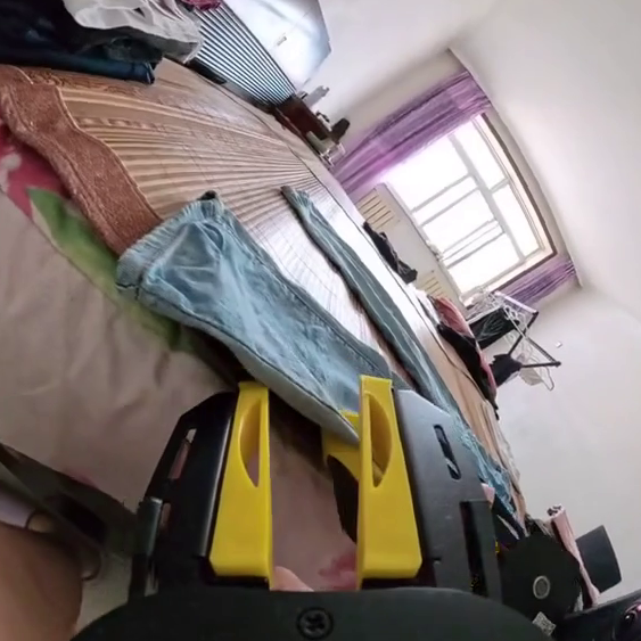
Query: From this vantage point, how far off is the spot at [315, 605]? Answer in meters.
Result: ~0.042 meters.
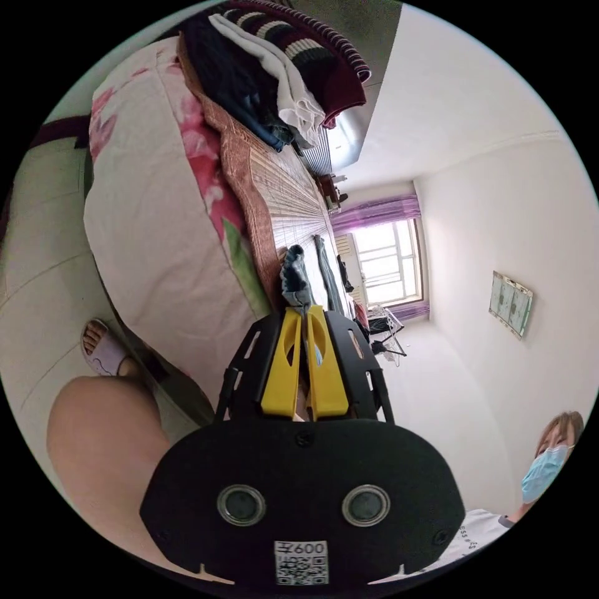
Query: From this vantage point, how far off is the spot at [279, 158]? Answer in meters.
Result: ~0.469 meters.
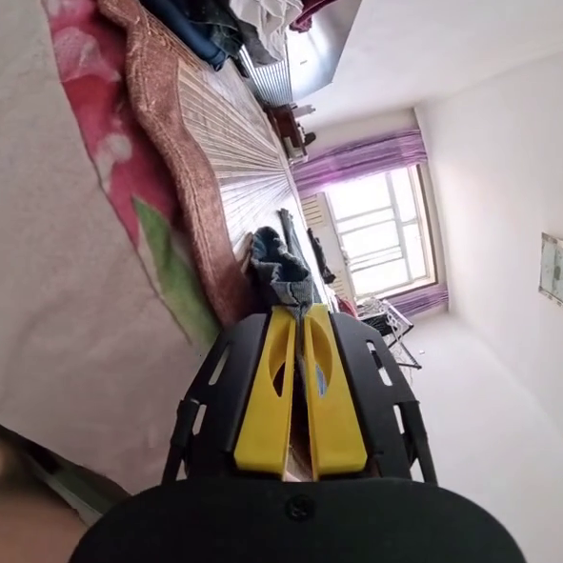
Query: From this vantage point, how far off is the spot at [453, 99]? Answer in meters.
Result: ~3.036 meters.
